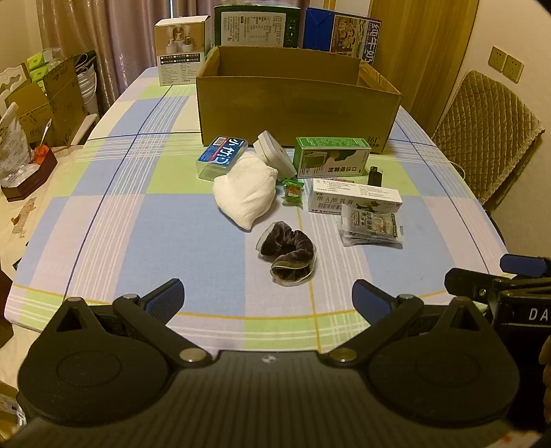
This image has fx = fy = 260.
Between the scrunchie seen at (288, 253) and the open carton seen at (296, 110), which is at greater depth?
the open carton
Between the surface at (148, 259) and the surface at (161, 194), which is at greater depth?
the surface at (161, 194)
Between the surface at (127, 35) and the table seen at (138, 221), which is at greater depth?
the surface at (127, 35)
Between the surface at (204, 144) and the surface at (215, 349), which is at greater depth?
the surface at (204, 144)
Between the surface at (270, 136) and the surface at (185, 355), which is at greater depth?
the surface at (270, 136)
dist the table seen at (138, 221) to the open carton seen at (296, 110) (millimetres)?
around 288 millimetres
